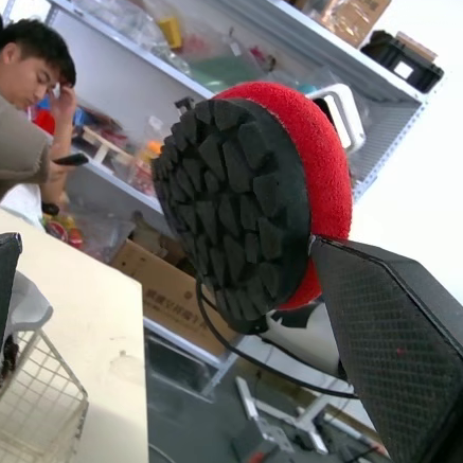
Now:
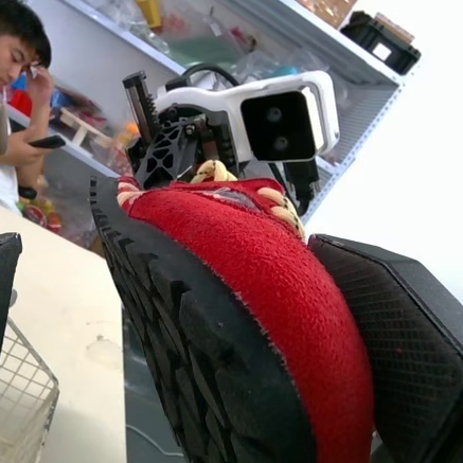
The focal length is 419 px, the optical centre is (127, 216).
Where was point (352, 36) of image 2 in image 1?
[372, 55]
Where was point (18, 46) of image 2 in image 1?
[43, 67]
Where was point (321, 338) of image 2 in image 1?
moved
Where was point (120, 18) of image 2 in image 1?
[141, 40]
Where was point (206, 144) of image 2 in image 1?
hidden
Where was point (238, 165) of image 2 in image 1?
hidden
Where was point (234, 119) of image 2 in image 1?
hidden
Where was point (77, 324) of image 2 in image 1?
[101, 339]
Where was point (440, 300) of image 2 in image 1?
on the gripper
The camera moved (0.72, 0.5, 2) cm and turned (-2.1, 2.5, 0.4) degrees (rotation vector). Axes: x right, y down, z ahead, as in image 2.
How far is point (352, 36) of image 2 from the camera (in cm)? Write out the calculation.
In image 1: (372, 55)
Lens distortion: small
With the camera's turn undone = (372, 55) rotated by (2.1, -2.5, -0.4) degrees = (350, 40)
Shift in y = 40 − 36 = 4 px, too small to triangulate
Estimated depth ≈ 149.2 cm
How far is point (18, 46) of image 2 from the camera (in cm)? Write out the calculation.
In image 1: (43, 67)
Lens distortion: small
With the camera's turn undone = (43, 67) rotated by (2.1, -2.5, -0.4) degrees = (21, 49)
Shift in x = 21 − 18 = 3 px, too small to triangulate
Estimated depth ≈ 103.5 cm
